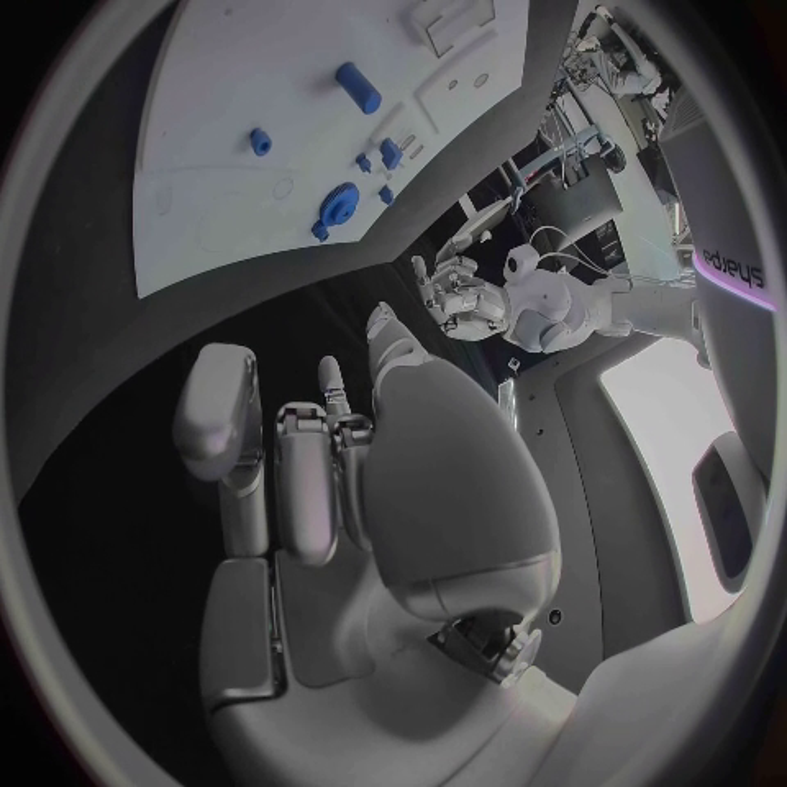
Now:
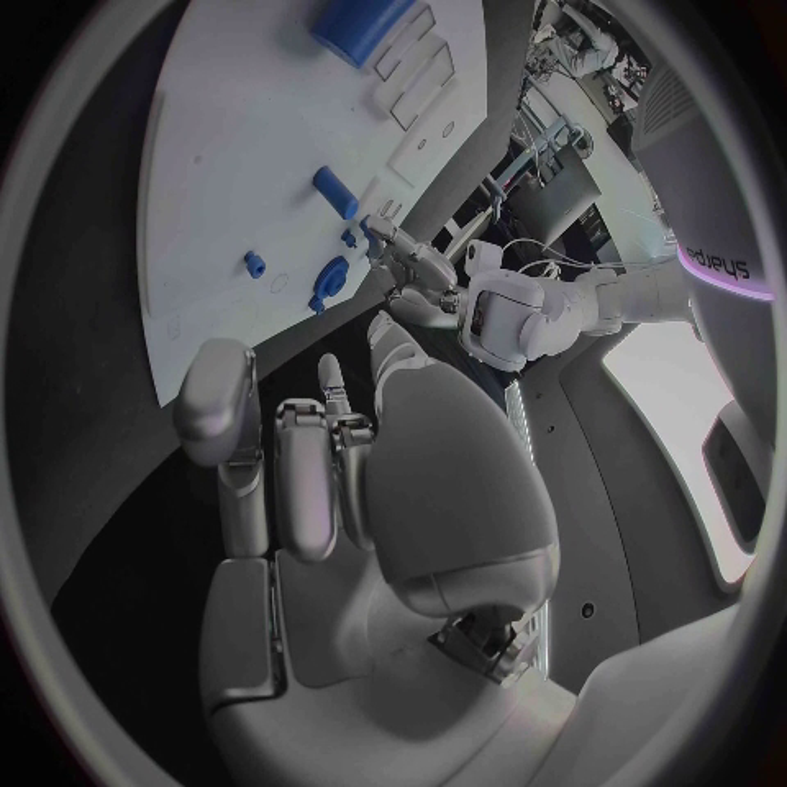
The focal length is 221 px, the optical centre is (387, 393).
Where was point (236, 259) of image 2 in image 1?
[242, 133]
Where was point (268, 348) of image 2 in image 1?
[261, 267]
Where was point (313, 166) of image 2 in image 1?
[340, 57]
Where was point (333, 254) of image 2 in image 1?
[345, 178]
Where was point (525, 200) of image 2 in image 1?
[546, 199]
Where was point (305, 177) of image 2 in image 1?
[329, 66]
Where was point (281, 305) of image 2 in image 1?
[282, 217]
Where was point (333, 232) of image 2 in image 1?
[348, 148]
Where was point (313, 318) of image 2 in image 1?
[315, 250]
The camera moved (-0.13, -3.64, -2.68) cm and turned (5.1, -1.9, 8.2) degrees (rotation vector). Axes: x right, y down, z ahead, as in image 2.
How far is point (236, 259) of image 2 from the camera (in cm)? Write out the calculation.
Match in image 1: (242, 133)
Lens distortion: too large to triangulate
Depth ≈ 12.8 cm
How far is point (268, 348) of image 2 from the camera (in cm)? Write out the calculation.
Match in image 1: (261, 267)
Lens distortion: too large to triangulate
Depth ≈ 31.2 cm
